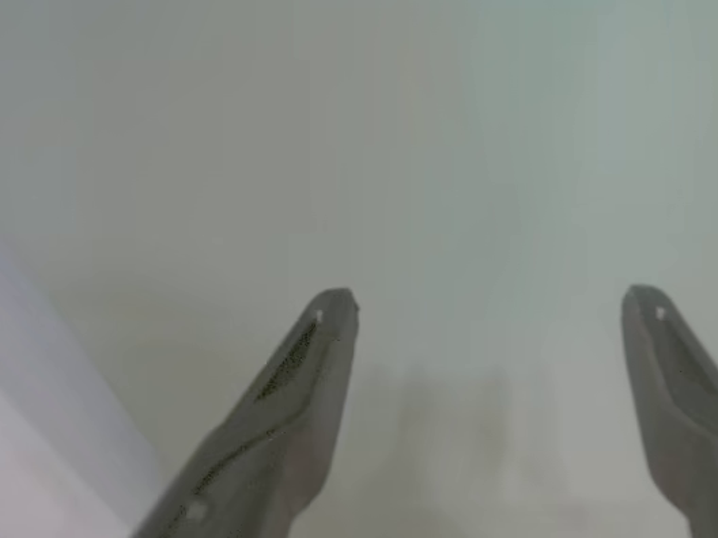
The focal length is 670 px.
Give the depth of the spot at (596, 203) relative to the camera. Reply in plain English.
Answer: I'd estimate 216 mm.
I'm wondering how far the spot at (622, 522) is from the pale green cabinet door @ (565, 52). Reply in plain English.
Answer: Approximately 279 mm.
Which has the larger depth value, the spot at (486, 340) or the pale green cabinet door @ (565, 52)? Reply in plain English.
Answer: The spot at (486, 340) lies farther out.
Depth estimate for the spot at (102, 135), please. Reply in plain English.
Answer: I'd say 222 mm.
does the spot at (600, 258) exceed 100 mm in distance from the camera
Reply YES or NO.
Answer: YES
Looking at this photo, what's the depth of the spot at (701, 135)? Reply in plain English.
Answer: Roughly 194 mm.
